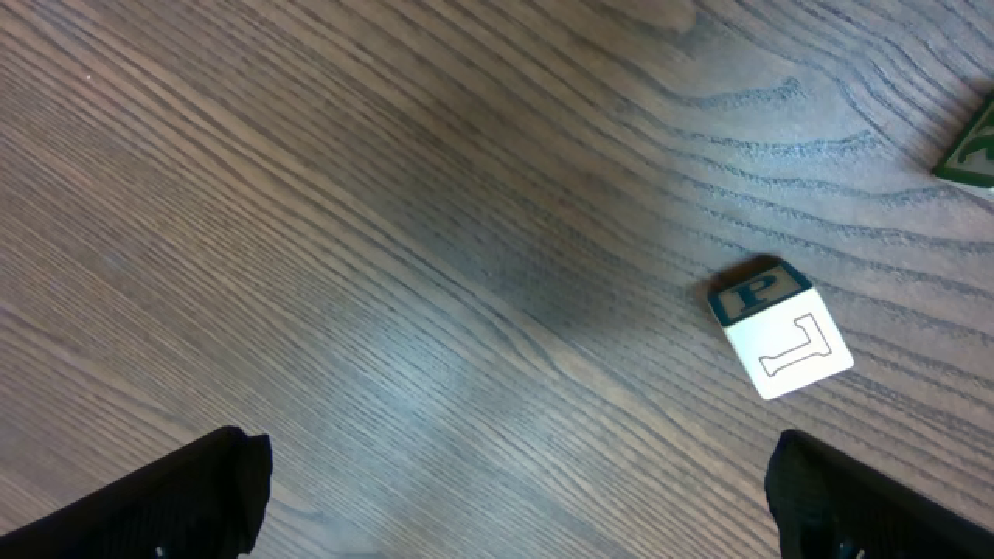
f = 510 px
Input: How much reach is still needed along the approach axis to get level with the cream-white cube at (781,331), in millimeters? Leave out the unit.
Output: 64
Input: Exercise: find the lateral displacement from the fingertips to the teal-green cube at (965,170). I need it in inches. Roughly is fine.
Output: 5 to the right
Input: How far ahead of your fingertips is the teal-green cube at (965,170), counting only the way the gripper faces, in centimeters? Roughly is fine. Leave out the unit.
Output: 7
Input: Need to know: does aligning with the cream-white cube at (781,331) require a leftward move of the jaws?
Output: Nope.
